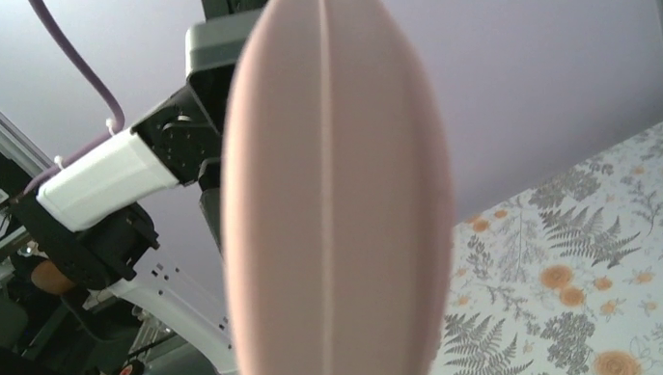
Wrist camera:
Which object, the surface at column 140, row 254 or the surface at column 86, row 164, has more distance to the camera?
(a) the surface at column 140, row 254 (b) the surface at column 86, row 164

(a) the surface at column 140, row 254

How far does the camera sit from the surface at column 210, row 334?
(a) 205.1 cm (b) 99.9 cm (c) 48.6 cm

(c) 48.6 cm

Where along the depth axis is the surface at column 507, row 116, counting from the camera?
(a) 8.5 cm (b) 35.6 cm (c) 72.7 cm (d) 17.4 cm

(c) 72.7 cm

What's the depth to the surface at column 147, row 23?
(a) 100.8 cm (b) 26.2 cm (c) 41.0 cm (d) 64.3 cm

(d) 64.3 cm

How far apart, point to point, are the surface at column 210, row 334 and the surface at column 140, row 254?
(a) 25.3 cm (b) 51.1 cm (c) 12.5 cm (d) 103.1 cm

(c) 12.5 cm

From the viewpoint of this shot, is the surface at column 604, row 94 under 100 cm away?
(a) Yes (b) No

(a) Yes

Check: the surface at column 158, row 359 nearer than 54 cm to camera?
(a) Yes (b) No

(b) No

